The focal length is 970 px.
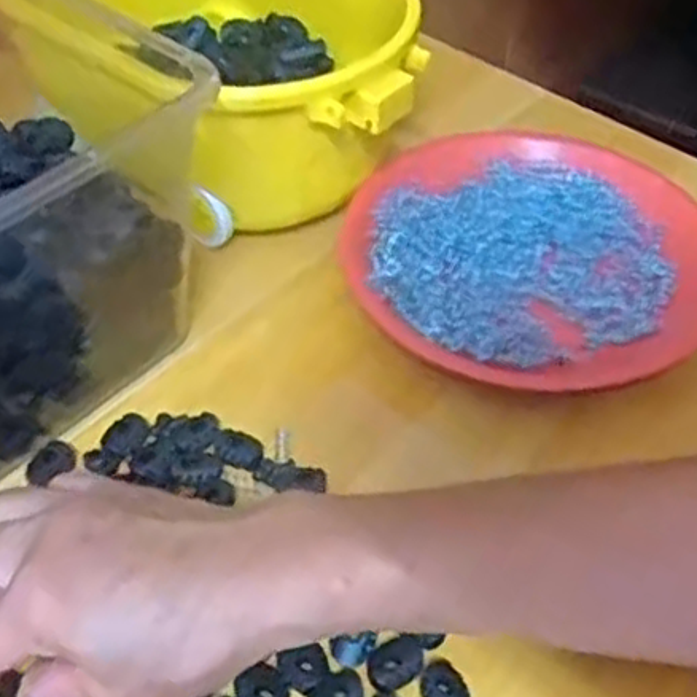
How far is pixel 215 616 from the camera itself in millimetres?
298

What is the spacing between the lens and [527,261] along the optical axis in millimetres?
503

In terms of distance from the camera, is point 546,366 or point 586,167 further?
point 586,167

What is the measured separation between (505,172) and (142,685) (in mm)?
355

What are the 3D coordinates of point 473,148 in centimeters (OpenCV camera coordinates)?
(7.3, -11.6, 56.1)

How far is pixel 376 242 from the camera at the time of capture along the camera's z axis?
50.0cm

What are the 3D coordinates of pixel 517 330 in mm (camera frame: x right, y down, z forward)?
(84, -9, 476)

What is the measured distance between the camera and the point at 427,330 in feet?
1.521

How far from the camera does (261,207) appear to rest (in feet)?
1.657

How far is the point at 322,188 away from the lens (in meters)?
0.508

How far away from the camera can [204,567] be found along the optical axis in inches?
11.99

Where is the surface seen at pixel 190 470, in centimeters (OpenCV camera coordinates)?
(-6.8, 5.2, 42.0)

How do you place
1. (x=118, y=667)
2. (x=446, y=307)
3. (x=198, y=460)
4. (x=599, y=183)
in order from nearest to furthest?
1. (x=118, y=667)
2. (x=198, y=460)
3. (x=446, y=307)
4. (x=599, y=183)

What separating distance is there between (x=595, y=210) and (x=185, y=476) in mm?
269

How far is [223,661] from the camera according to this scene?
0.296 metres

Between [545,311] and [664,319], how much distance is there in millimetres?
60

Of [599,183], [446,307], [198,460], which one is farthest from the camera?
[599,183]

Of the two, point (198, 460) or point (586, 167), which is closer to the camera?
point (198, 460)

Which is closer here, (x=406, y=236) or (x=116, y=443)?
(x=116, y=443)

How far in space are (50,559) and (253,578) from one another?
6.3 centimetres

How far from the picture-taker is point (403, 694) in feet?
1.172

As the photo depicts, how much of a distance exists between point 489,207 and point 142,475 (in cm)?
23.8

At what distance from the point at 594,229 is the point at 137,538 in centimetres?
31.8
